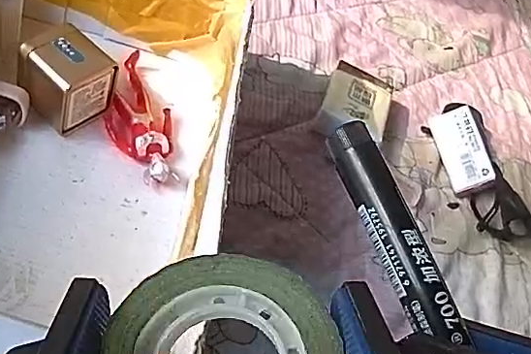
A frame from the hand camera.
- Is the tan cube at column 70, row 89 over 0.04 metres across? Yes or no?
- Yes.
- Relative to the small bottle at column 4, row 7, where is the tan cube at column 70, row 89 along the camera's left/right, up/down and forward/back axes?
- Right 0.063 metres, down 0.065 metres, back 0.043 metres.
